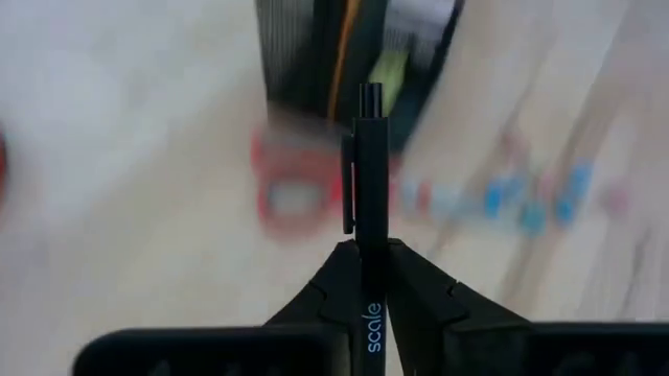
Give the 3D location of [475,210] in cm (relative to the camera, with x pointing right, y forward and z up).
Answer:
(9.4, 23.1, -1.3)

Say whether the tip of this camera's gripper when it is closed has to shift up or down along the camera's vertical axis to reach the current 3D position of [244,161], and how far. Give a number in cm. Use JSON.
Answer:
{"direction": "up", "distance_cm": 4.0}

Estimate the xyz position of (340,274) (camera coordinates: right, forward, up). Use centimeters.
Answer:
(0.1, 8.0, -1.9)

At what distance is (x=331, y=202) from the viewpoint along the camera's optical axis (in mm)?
224

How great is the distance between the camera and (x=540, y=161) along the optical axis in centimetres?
25.3

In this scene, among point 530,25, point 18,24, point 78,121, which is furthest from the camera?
point 530,25

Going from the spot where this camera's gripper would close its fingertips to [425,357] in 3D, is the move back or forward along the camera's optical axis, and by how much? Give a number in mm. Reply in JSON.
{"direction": "back", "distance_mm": 42}

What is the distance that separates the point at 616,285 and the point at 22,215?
14.80 inches

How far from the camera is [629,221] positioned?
23.8 cm

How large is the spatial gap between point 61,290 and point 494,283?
256mm

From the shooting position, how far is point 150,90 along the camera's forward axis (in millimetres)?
251

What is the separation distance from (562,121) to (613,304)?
142 mm

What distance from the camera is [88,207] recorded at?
21.0cm

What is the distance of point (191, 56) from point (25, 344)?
0.702ft

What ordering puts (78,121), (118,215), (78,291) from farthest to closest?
(78,121), (118,215), (78,291)

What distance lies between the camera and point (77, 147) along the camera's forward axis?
0.226 metres

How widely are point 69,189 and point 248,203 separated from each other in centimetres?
11.3

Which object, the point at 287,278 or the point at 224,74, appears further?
the point at 224,74

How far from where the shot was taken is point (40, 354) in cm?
17.5

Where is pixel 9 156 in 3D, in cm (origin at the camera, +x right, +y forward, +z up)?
(-21.4, 21.9, 2.3)

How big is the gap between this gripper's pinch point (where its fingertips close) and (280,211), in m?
0.119

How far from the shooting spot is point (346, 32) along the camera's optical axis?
8.36 inches

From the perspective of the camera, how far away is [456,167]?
0.803ft

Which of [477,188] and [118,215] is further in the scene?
[477,188]

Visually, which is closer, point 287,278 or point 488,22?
point 287,278

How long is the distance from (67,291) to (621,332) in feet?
0.792

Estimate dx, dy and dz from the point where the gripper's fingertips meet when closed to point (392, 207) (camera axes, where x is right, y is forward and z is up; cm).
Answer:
(2.7, 11.8, 0.9)
